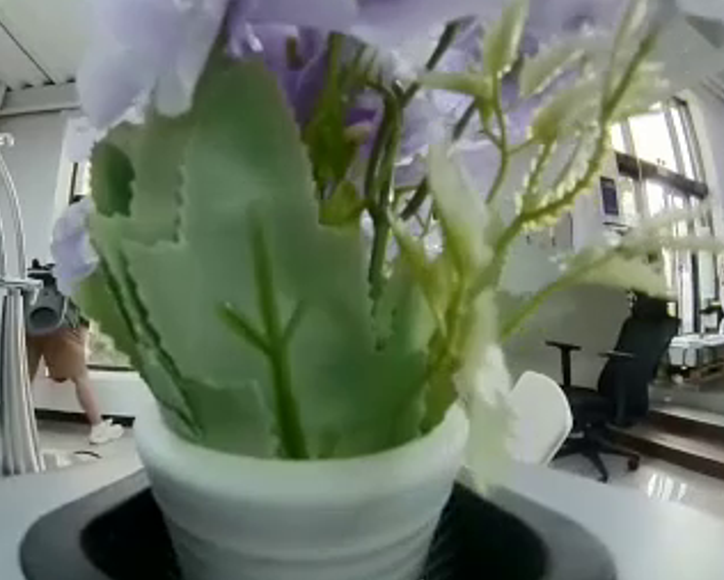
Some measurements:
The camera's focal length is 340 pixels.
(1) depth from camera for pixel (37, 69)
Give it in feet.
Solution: 5.8 feet
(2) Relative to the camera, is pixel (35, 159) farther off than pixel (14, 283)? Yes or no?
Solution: yes
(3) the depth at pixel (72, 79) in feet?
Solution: 6.6 feet
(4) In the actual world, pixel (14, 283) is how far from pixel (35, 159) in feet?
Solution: 10.5 feet
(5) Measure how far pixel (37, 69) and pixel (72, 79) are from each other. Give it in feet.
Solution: 1.0 feet
